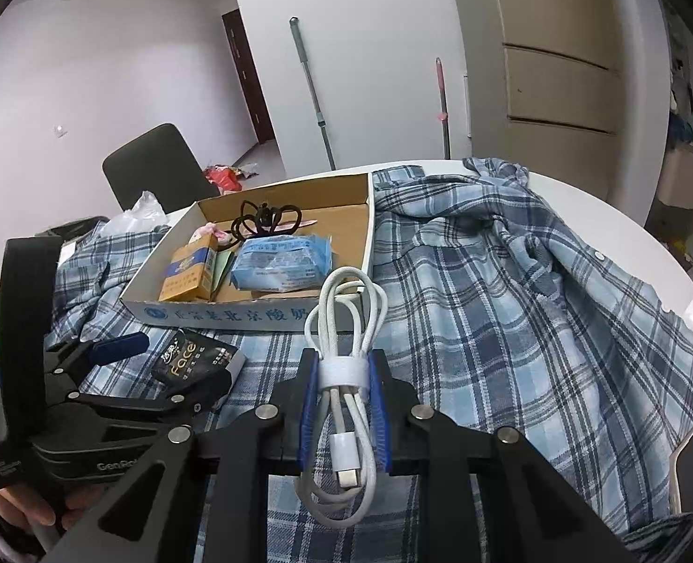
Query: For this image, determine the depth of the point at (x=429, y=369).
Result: About 16.7cm.
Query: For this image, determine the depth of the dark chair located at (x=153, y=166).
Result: About 84.1cm.
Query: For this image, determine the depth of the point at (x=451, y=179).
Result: About 28.0cm.
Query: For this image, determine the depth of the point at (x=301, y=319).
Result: About 20.0cm.
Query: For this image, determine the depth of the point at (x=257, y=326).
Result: About 21.2cm.
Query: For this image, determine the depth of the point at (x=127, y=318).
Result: About 26.4cm.
